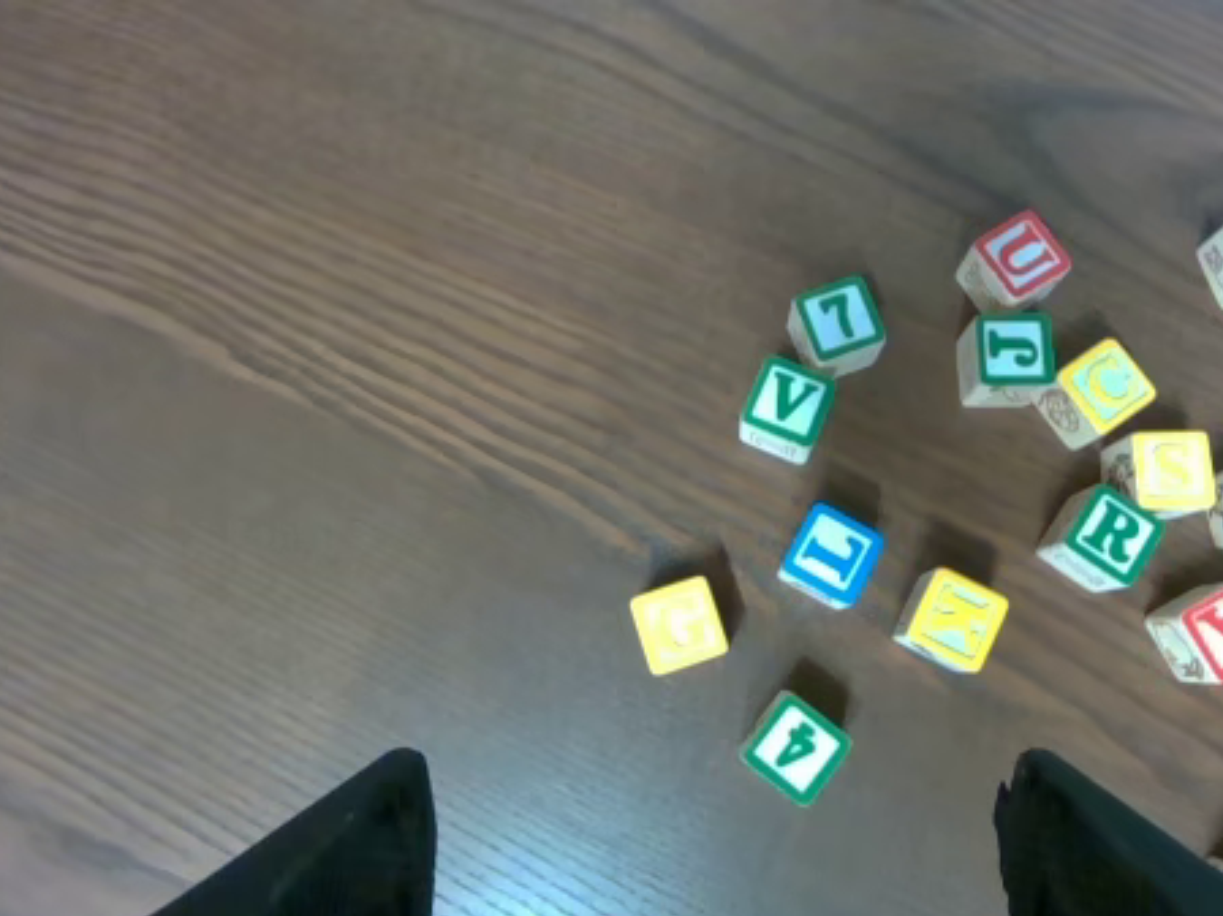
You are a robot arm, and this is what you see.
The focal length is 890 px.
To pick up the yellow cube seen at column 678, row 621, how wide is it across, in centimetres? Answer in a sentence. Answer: I'd say 3.0 cm.
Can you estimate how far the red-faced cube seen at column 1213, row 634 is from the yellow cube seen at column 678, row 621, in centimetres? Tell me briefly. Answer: Just about 19.9 cm.
